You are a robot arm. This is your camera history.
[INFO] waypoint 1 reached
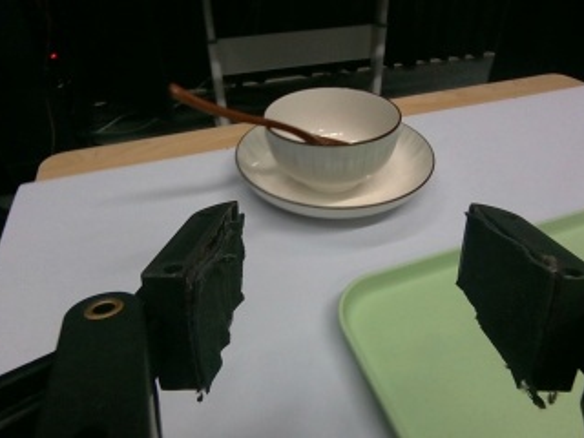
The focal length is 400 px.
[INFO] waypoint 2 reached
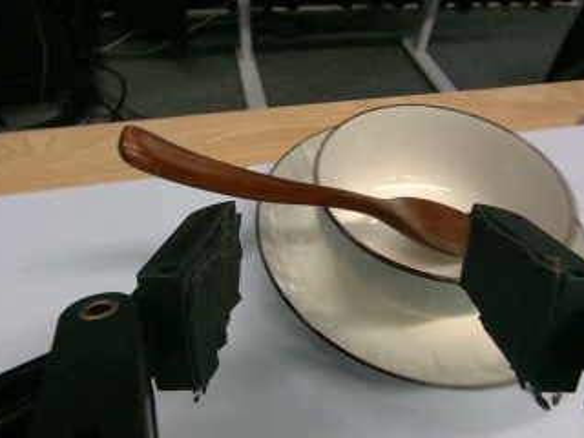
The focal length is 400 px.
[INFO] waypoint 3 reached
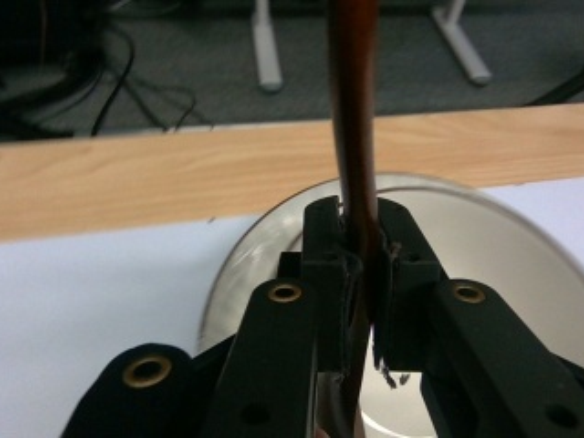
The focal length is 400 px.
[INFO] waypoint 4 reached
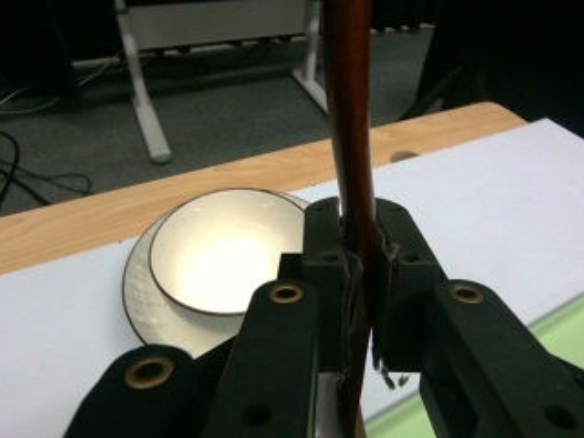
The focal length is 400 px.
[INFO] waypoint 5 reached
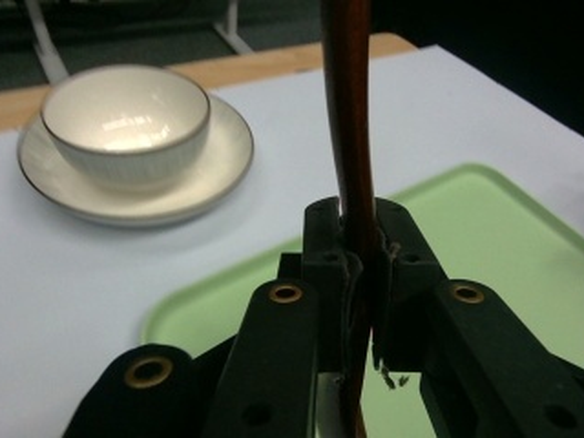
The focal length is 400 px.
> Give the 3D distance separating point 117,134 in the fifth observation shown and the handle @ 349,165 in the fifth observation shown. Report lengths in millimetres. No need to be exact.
Roughly 300 mm
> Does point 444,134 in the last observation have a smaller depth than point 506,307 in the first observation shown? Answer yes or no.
No
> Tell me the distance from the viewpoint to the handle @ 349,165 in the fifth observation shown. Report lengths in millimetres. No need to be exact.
Roughly 76 mm
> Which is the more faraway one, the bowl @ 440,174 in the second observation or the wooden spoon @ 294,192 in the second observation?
The bowl
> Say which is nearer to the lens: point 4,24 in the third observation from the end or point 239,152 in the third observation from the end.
Point 239,152 in the third observation from the end
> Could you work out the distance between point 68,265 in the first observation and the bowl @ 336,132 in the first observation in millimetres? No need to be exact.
Roughly 251 mm
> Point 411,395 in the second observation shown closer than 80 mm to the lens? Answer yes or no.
No
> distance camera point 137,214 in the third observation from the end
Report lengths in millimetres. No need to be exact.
Roughly 257 mm
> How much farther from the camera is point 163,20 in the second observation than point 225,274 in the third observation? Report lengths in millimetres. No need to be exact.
1442 mm
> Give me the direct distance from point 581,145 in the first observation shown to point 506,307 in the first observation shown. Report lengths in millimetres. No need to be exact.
Roughly 452 mm
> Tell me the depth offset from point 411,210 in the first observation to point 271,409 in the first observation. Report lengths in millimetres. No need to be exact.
Roughly -129 mm
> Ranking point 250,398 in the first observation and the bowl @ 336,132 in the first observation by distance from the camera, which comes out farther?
The bowl @ 336,132 in the first observation
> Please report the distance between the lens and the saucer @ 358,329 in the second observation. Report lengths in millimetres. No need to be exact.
Roughly 174 mm
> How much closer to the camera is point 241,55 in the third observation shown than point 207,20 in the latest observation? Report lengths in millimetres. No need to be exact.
548 mm
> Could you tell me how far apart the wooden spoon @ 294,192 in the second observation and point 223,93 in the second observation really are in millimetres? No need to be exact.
Roughly 1392 mm
